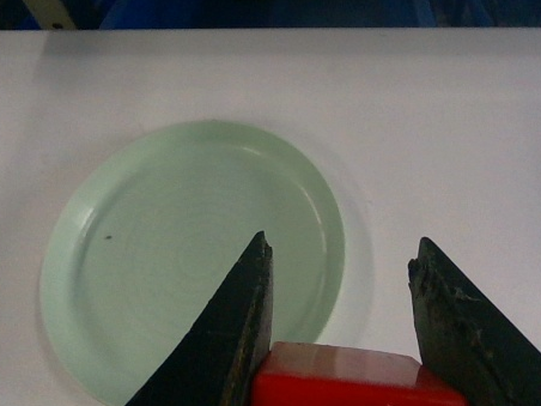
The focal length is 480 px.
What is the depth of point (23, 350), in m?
0.278
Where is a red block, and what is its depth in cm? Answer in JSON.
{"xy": [359, 385], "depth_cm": 6.9}
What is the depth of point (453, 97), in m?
0.359
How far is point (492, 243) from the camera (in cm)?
29.8
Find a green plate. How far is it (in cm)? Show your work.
Position in the image: (146, 241)
Edges: (41, 303), (335, 200)
Size in the image = sqrt((335 - 41)^2 + (303 - 200)^2) = 312 px
Physical size ≈ 18.8 cm
Distance from the camera = focal length * physical size / size in the image = 480 * 18.8 / 312 = 28.9 cm
